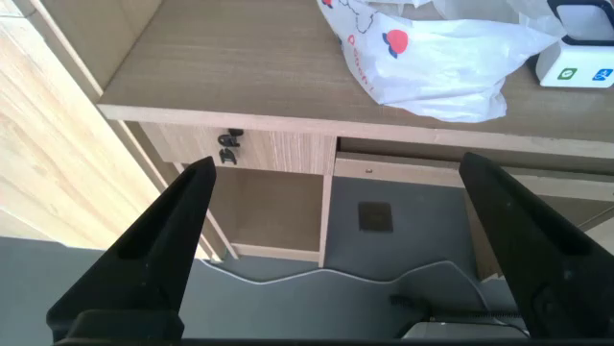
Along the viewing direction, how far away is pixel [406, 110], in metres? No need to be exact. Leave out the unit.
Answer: 0.41
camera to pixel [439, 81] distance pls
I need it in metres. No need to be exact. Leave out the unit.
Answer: 0.35
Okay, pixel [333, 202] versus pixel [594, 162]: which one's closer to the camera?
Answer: pixel [594, 162]
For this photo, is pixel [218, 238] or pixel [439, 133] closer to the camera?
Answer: pixel [439, 133]
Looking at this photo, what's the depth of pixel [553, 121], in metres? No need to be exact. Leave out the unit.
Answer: 0.40
